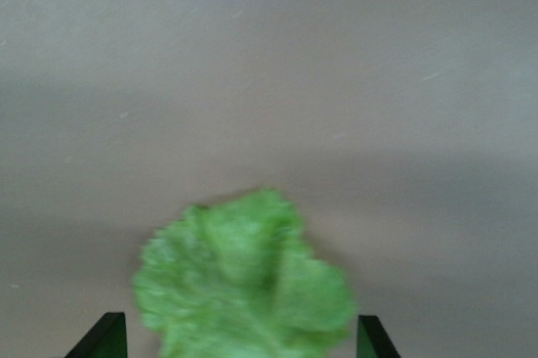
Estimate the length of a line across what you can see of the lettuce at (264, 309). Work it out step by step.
Physical size ≈ 11.2 cm
Edges: (161, 348), (344, 279)
Apparent size = √((344 - 161)² + (348 - 279)²) = 196 px
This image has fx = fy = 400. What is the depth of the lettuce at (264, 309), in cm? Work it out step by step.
Depth = focal length · physical size / apparent size = 400 · 11.2 / 196 = 22.9 cm
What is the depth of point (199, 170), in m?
0.21
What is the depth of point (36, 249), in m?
0.22
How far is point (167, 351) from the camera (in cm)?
22.5
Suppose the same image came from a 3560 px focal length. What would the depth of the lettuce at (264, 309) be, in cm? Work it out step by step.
Depth = focal length · physical size / apparent size = 3560 · 11.2 / 196 = 203.4 cm
